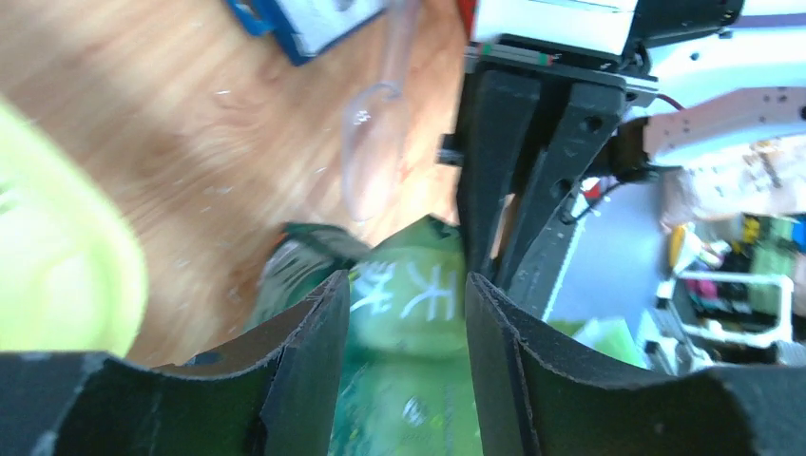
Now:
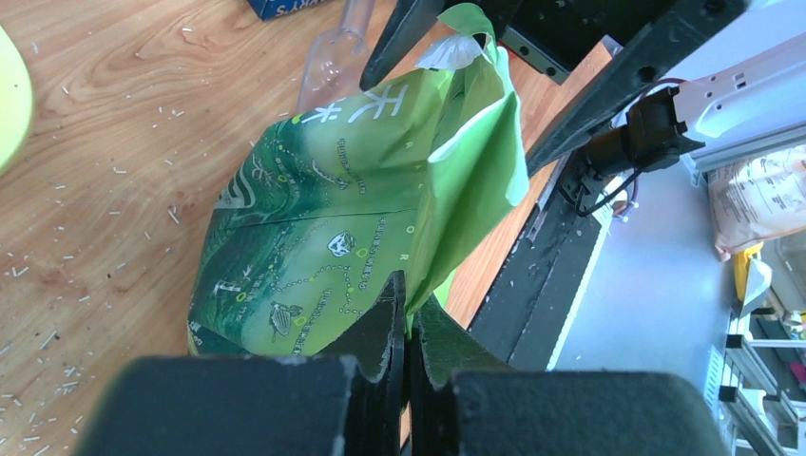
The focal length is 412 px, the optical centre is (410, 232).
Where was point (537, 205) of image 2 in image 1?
hidden
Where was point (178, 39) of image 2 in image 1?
[216, 105]
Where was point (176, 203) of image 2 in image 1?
[235, 283]
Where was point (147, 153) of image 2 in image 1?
[204, 238]
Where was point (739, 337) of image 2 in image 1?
[666, 301]
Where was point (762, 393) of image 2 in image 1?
[674, 341]
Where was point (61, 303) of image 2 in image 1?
hidden
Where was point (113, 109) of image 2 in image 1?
[166, 198]
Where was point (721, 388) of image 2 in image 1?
[647, 342]
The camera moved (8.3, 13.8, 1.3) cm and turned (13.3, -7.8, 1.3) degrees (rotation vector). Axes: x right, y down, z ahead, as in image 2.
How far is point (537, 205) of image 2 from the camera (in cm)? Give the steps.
In image 1: hidden, so can't triangulate
Estimated depth: about 53.5 cm
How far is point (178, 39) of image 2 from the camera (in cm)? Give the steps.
In image 1: (216, 105)
Lens distortion: small
Corrected for the turn = (216, 105) rotated by (-13.3, 7.8, -1.3) degrees = (286, 212)
Disparity in y = 212 - 39 = 173 px
Pixels from centre = 212 - 232 = -20 px
Depth = (focal length * move down - pixels from centre * move ahead) / disparity = (412 * 13.8 - (-20) * 1.3) / 173 = (5685.6 - (-26)) / 173 = 5711.6 / 173 = 33.0 cm
